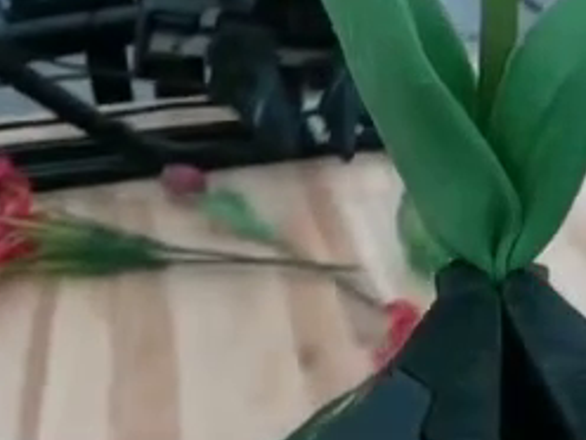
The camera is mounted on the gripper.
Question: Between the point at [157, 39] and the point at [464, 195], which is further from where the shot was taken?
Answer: point at [157, 39]

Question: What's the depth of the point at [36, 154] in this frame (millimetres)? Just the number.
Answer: 848

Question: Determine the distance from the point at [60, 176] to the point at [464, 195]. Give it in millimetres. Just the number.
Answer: 755

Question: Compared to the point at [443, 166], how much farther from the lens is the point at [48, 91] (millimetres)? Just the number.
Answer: 654

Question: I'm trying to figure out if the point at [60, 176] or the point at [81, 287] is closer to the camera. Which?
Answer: point at [81, 287]

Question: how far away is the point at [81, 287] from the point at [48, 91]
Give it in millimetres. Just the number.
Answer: 199

